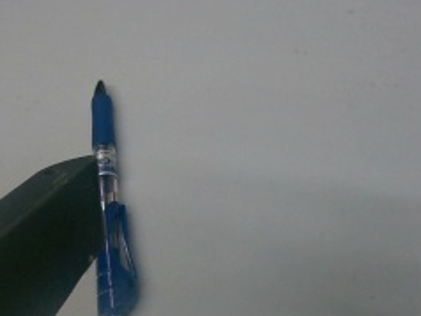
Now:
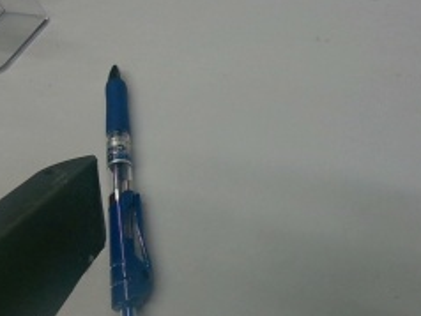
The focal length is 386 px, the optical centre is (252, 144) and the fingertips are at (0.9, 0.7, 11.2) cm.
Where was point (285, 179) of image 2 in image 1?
[270, 187]
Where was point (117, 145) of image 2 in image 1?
[103, 158]
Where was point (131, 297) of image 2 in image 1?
[117, 305]
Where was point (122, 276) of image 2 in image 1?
[108, 285]
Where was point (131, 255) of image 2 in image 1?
[117, 264]
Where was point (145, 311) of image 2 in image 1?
out of view
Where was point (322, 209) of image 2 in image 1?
[308, 216]
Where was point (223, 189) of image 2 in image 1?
[208, 199]
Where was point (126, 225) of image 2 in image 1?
[112, 235]
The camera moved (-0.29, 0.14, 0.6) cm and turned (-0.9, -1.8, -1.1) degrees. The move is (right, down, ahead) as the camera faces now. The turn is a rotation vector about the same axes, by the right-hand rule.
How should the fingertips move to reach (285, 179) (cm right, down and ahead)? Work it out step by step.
Same point in image 1: (270, 187)
Lens distortion: small
Without the rotation = (270, 187) rotated by (0.9, 1.8, 1.1) degrees = (281, 181)
Disparity in x = 281 - 285 = -4 px, too small to triangulate
Depth by eye ~ 17.5 cm
Right of the camera = (x - centre x) * depth / focal length = (285 - 252) * 17.5 / 386 = 1.5 cm
Down from the camera = (y - centre y) * depth / focal length = (179 - 144) * 17.5 / 386 = 1.6 cm
From the fingertips = (right, down, depth) - fingertips = (1.5, 1.6, 17.5) - (0.9, 0.7, 11.2) = (0.6, 0.9, 6.3) cm
Between the fingers? no
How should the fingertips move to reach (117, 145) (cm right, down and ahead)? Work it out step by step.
Same point in image 1: (103, 158)
Lens distortion: small
Without the rotation = (103, 158) rotated by (0.9, 1.8, 1.1) degrees = (117, 149)
Disparity in y = 149 - 145 = 4 px, too small to triangulate
Depth by eye ~ 18.6 cm
Right of the camera = (x - centre x) * depth / focal length = (117 - 252) * 18.6 / 386 = -6.5 cm
Down from the camera = (y - centre y) * depth / focal length = (145 - 144) * 18.6 / 386 = 0.0 cm
From the fingertips = (right, down, depth) - fingertips = (-6.5, 0.0, 18.6) - (0.9, 0.7, 11.2) = (-7.4, -0.7, 7.4) cm
Between the fingers? no
